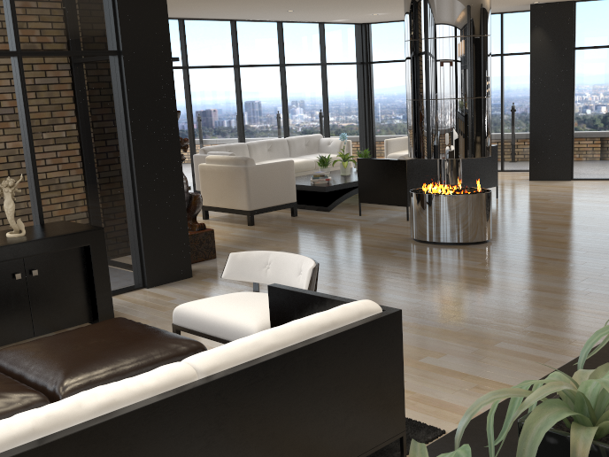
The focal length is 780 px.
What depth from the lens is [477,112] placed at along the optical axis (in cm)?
774

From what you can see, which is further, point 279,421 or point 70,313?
point 70,313

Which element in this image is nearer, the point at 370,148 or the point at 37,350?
the point at 37,350

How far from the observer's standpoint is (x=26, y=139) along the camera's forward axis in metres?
6.19

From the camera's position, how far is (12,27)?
603cm

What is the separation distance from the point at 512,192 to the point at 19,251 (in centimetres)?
782

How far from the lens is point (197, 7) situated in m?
10.4

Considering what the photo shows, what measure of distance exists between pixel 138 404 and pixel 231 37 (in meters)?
10.7

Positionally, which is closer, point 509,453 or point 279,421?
point 509,453

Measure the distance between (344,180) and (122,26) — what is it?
5.02 meters

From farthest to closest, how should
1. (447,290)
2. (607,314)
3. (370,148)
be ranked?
(370,148) → (447,290) → (607,314)

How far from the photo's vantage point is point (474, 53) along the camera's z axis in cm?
763

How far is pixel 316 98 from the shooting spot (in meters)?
13.9

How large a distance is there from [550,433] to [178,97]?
11.3 meters

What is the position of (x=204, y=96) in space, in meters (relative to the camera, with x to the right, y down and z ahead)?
(-1.54, -2.02, 12.22)

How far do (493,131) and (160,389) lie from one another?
12.2 meters

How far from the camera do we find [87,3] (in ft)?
21.3

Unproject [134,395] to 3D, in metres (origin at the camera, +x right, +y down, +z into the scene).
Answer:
(-0.53, 0.53, 2.46)

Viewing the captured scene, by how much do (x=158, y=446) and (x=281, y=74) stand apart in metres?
11.3

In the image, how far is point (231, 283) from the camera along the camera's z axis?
698 cm

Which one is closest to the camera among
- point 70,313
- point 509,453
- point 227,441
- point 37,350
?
point 509,453

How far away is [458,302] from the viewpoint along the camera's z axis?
19.6ft

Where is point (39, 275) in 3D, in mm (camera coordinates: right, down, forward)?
(-1881, 340, 5638)
